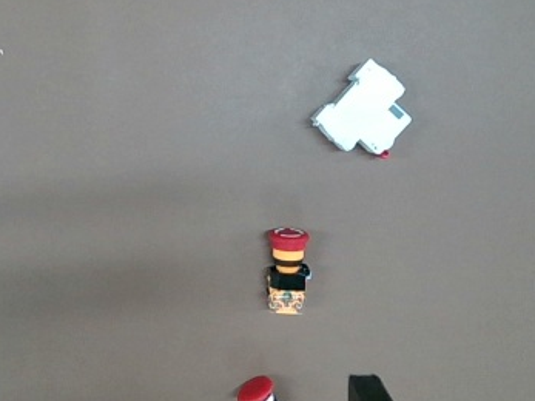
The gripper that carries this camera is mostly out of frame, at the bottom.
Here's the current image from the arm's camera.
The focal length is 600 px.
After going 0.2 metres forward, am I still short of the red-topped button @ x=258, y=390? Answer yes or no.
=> yes
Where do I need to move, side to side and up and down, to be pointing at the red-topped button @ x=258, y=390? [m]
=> right by 0.060, down by 0.201
